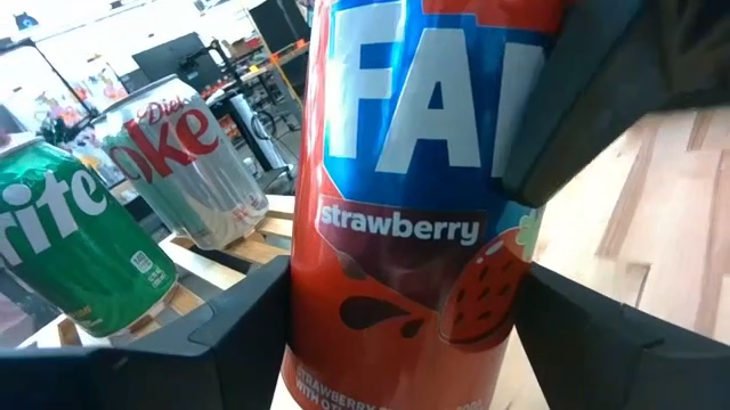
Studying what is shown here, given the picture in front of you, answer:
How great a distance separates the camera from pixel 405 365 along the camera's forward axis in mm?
80

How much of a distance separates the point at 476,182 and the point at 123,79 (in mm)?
5044

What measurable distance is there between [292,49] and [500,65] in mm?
4476

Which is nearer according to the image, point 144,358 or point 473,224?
point 144,358

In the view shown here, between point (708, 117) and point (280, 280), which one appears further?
point (708, 117)

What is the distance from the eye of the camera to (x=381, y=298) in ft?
0.254

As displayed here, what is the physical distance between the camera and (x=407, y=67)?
0.222 feet

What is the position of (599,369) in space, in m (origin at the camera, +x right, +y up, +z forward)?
(0.043, -0.030, 0.069)

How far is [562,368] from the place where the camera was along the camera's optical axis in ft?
0.260

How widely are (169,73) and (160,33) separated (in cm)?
210.2

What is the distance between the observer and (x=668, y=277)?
29.3cm

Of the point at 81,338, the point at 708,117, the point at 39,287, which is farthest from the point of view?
the point at 708,117

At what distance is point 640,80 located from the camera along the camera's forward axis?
61 millimetres

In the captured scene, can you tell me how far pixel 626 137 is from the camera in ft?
1.539

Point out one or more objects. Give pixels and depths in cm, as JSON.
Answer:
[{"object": "Sprite can", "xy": [74, 251], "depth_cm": 20.6}]

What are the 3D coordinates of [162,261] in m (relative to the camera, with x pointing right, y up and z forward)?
(-0.139, -0.036, 0.248)

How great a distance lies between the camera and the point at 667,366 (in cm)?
5.5

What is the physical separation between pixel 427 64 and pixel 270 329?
6.5 cm
